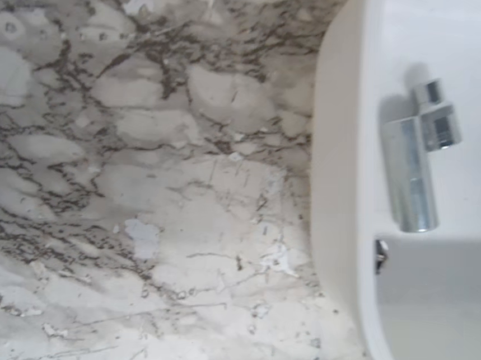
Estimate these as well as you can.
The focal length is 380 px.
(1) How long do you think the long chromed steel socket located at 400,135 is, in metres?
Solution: 0.049
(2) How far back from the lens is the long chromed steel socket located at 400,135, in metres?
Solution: 0.172
